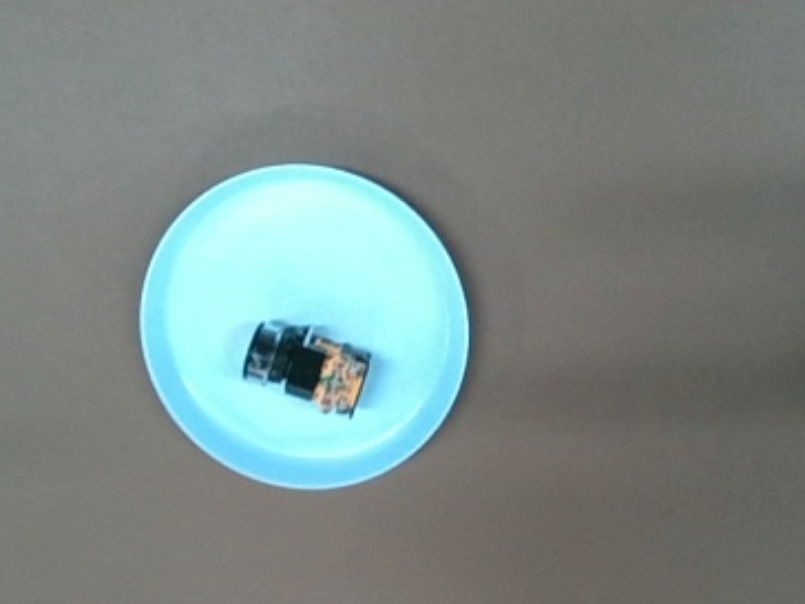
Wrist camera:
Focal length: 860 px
the light blue plate z distance from camera ... 0.48 metres
the light blue plate width ... 0.18 metres
